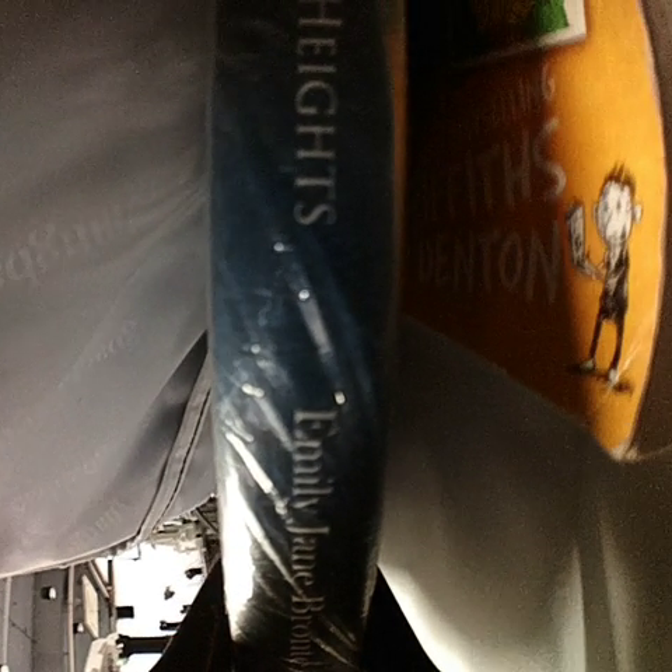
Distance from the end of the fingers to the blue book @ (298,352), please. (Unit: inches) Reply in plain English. Straight-line range from the fingertips to the blue book @ (298,352): 2.7 inches.
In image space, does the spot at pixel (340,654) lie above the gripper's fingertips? No.
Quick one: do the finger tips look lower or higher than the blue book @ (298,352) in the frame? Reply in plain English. In the frame, the finger tips appear lower than the blue book @ (298,352).
